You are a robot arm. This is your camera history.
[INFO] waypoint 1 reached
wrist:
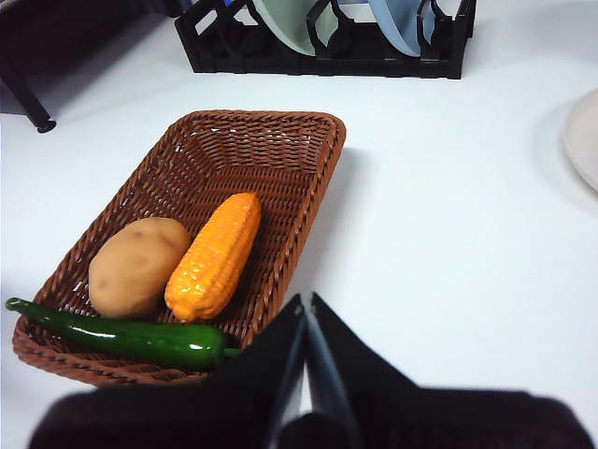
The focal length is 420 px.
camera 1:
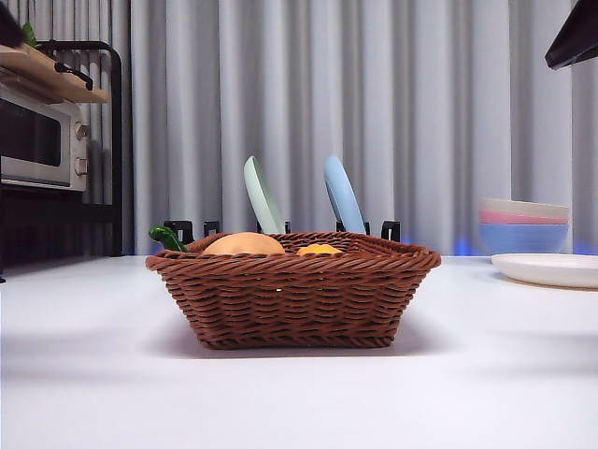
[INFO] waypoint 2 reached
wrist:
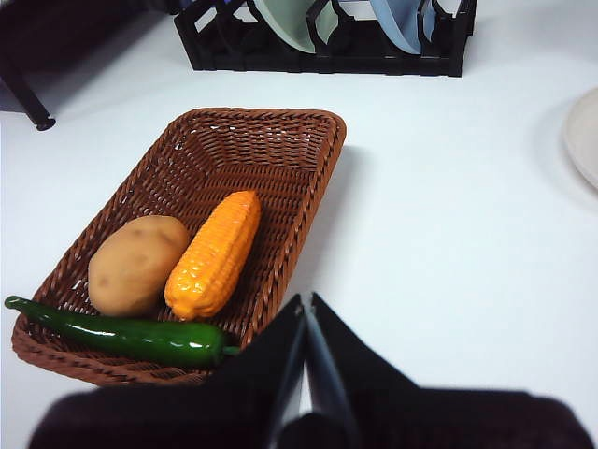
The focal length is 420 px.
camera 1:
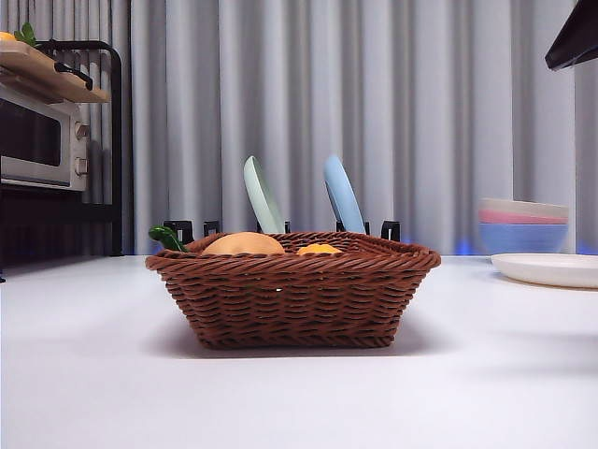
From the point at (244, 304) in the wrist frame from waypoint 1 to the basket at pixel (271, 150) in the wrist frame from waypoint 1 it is 176 mm.
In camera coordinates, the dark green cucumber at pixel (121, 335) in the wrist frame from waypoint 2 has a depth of 308 mm.
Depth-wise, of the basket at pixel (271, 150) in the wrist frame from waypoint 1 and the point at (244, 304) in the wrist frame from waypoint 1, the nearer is the point at (244, 304) in the wrist frame from waypoint 1.
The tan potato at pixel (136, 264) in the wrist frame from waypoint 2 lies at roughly 325 mm from the camera.
